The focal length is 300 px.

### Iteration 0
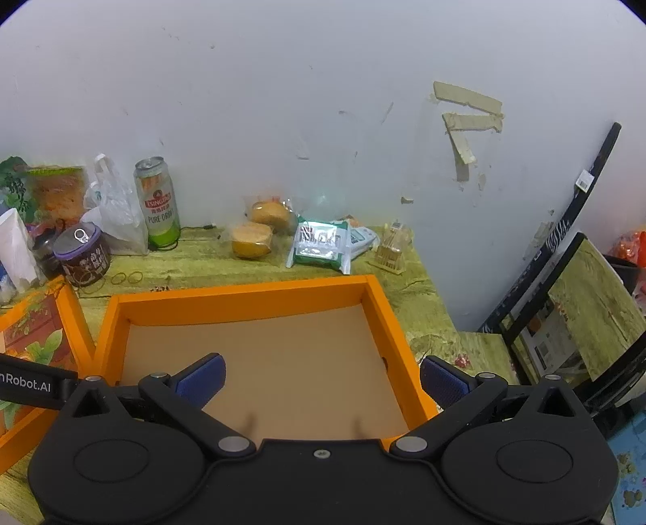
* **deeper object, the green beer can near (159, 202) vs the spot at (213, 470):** the green beer can near (159, 202)

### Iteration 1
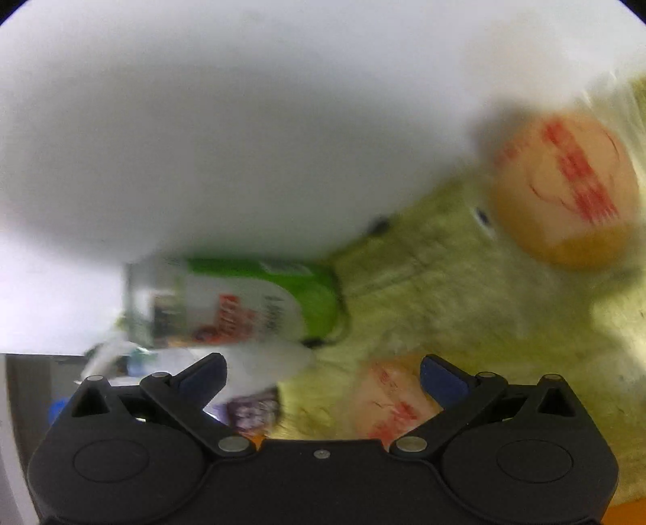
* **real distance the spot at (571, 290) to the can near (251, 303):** 19.5 centimeters
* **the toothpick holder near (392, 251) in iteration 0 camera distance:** 50.0 centimeters

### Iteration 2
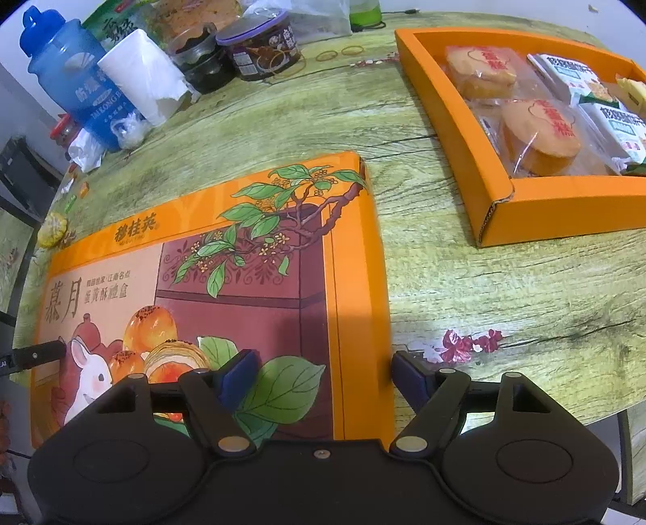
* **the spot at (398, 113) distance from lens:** 24.6 centimeters
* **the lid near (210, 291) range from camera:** 13.7 centimeters
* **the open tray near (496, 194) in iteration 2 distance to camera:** 13.4 centimeters
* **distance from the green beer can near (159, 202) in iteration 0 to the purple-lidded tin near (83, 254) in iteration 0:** 16.6 centimeters

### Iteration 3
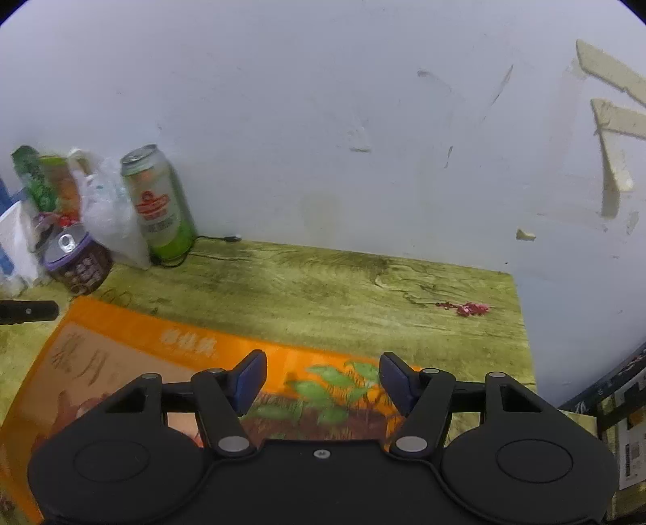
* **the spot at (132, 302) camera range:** 34.8 centimeters
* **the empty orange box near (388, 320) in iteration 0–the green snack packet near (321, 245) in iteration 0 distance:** 18.0 centimeters
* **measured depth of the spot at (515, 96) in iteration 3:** 20.6 centimeters
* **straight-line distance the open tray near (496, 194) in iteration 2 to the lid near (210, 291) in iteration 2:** 15.3 centimeters
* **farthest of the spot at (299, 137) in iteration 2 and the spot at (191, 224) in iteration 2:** the spot at (299, 137) in iteration 2
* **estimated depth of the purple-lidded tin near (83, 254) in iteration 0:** 40.6 centimeters
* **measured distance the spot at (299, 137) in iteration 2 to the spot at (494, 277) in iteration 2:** 21.0 centimeters
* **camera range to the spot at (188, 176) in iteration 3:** 35.9 centimeters
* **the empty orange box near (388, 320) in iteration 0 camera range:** 37.8 centimeters
